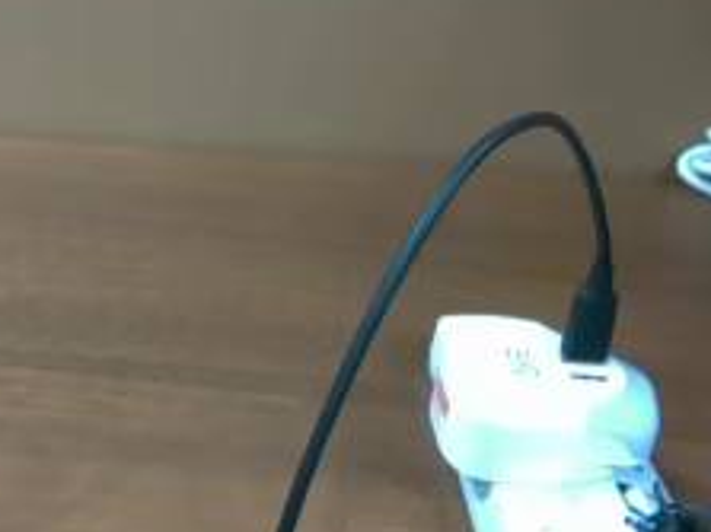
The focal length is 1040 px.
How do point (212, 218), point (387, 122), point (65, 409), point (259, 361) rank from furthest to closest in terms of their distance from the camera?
point (387, 122)
point (212, 218)
point (259, 361)
point (65, 409)

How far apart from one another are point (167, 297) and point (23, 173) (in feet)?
0.475

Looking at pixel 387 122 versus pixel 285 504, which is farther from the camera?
pixel 387 122

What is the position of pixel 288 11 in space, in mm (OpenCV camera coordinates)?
(-39, -146, 590)

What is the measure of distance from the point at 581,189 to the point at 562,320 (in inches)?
6.13

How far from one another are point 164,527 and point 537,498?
122mm

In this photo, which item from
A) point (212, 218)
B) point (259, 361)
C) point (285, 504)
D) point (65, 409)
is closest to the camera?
point (285, 504)

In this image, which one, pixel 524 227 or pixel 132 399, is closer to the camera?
pixel 132 399

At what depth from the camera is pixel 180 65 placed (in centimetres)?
59.8

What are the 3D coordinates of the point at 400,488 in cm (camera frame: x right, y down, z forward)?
(1.4, 7.9, 39.0)

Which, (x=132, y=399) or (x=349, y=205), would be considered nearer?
(x=132, y=399)

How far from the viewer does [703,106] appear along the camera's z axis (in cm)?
65.5

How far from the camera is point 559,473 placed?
359 millimetres

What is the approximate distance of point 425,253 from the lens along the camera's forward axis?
1.795 ft

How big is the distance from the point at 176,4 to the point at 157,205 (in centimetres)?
12.1

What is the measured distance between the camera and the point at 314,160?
62.7 centimetres

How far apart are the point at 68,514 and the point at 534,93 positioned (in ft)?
1.308

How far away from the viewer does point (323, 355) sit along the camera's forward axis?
453 millimetres

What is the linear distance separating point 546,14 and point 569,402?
31.7 cm

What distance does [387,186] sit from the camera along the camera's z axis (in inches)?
24.01

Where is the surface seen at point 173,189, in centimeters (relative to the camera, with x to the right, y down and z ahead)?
(-10.1, -4.2, 56.7)

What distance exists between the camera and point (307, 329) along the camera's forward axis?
46.8 centimetres

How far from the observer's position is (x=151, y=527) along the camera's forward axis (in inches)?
13.73
